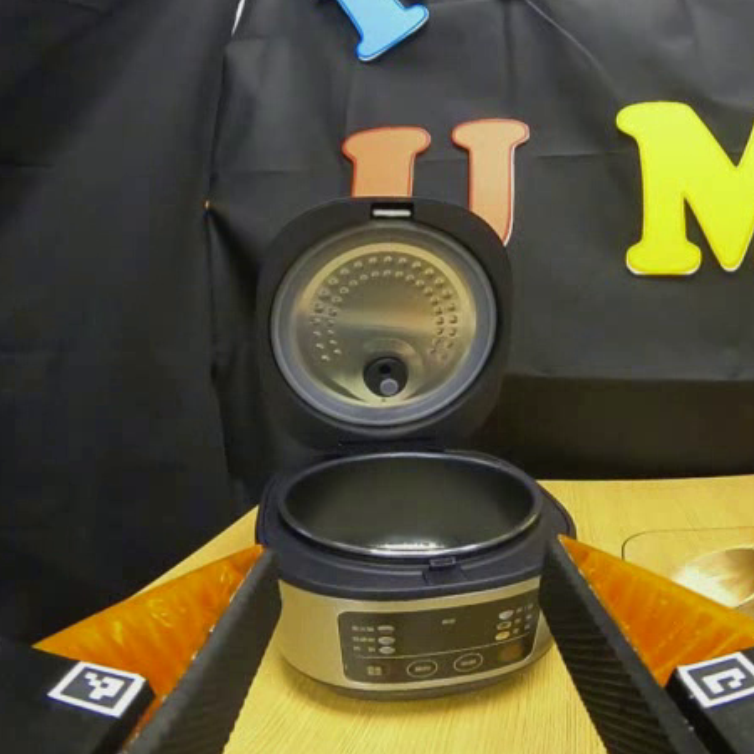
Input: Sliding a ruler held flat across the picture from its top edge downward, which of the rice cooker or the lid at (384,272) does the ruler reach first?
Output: the lid
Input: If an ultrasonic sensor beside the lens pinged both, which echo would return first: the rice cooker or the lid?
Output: the rice cooker
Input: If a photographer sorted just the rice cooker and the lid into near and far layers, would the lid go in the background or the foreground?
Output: the background
